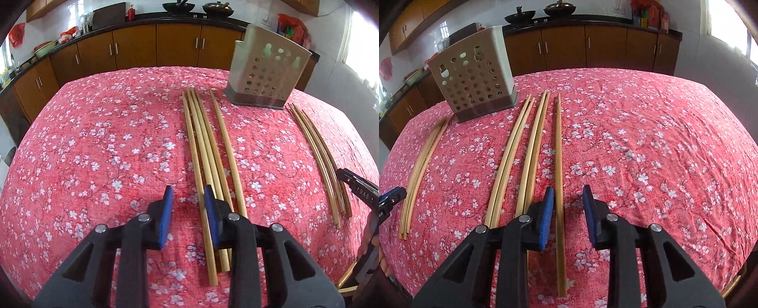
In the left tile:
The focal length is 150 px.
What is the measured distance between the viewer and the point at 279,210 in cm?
12.4

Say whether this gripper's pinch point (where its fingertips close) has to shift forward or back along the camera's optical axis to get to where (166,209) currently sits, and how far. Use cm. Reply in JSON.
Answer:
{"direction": "back", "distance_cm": 4.3}

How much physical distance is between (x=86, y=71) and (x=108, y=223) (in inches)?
59.46

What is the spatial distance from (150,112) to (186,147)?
82mm

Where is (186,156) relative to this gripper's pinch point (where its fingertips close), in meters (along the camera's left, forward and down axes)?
(0.002, 0.026, -0.033)

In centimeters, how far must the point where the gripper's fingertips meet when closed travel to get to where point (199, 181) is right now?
1.5

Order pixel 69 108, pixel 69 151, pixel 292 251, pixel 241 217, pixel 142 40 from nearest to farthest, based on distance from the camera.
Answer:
pixel 292 251, pixel 241 217, pixel 69 151, pixel 69 108, pixel 142 40

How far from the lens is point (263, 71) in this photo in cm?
17.7

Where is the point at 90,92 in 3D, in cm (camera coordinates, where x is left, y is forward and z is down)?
(20.5, 23.2, -13.0)

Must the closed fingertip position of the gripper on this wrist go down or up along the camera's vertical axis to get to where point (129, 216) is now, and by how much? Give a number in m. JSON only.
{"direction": "down", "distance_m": 0.020}

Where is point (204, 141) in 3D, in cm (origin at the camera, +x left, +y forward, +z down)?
(-1.8, 16.6, -1.5)

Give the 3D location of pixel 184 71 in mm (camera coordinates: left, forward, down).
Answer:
(12, 293, -190)

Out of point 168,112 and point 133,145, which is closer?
point 133,145

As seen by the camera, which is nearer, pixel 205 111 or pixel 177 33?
pixel 205 111

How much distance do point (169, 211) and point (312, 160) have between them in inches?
8.82

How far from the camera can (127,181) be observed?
0.435 feet

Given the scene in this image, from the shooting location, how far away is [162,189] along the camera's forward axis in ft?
0.432

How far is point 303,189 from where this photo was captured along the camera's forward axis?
13.9 cm

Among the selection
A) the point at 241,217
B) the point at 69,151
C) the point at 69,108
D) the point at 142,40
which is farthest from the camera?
the point at 142,40

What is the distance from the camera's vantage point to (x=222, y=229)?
71 millimetres

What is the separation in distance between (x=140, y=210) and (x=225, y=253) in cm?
8.2

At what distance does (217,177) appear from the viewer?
0.455 feet

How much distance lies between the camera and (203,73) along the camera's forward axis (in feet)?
0.978

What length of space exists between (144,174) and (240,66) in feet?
0.656

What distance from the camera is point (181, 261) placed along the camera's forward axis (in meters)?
0.094

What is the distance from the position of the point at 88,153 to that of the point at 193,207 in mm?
138
